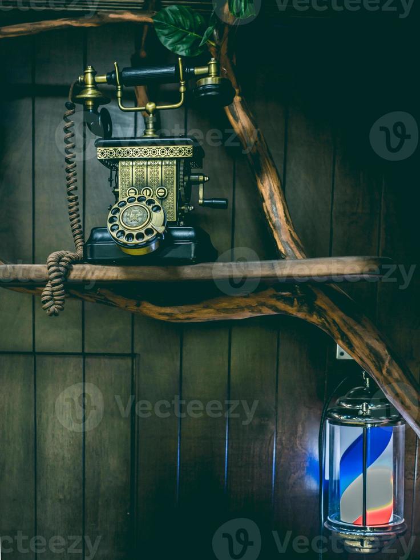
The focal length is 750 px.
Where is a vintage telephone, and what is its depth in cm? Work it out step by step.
Position in the image: (140, 176)
Edge pixels: (57, 314), (178, 60)
Size in the image = √((178 - 57)² + (314 - 60)²) = 281 px
Real size ≈ 38.8 cm
Distance = focal length · real size / size in the image = 750 · 38.8 / 281 = 103.6 cm
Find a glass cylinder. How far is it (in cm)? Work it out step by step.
Position in the image: (364, 469)
Edge pixels: (366, 551), (368, 382)
Size in the image = √((368 - 366)² + (551 - 382)²) = 169 px
Real size ≈ 25.1 cm
Distance = focal length · real size / size in the image = 750 · 25.1 / 169 = 111.4 cm
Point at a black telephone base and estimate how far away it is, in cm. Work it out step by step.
Position in the image: (166, 254)
Edge pixels: (85, 251), (214, 247)
Size in the image = √((214 - 85)² + (251 - 247)²) = 129 px
Real size ≈ 17.5 cm
Distance = focal length · real size / size in the image = 750 · 17.5 / 129 = 101.7 cm
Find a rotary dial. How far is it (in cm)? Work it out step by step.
Position in the image: (137, 224)
Edge pixels: (125, 198), (149, 252)
Size in the image = √((149 - 125)² + (252 - 198)²) = 59 px
Real size ≈ 7.8 cm
Distance = focal length · real size / size in the image = 750 · 7.8 / 59 = 99.2 cm
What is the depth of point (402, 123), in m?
1.24
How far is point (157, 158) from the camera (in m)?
1.04
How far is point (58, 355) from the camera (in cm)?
124.3
